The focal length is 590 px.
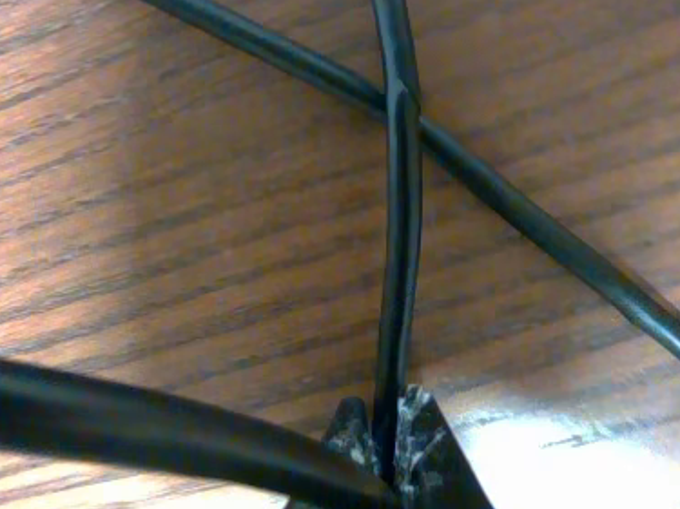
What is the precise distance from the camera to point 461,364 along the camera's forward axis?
3.77 inches

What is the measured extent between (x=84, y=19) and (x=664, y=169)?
0.094 metres

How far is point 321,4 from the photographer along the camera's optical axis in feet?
0.293

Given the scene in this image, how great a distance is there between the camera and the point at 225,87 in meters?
0.093

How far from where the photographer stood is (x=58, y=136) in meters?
0.098

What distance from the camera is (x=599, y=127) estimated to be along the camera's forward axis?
0.087 m

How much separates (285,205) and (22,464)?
6.8 cm

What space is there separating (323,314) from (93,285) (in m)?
0.039

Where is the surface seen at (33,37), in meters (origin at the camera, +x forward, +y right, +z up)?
(0.096, -0.049, 0.035)

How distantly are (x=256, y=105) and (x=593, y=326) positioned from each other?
64 millimetres

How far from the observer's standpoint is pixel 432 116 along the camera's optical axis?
9.0 cm

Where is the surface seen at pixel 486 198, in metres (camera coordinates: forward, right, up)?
(0.089, 0.023, 0.009)

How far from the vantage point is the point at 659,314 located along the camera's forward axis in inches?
3.47

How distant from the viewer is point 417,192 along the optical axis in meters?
0.090

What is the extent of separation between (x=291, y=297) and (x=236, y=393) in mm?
20

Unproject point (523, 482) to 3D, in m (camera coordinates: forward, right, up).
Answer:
(0.097, 0.031, -0.038)

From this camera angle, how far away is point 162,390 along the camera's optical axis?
0.103m

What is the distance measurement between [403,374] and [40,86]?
0.075 metres
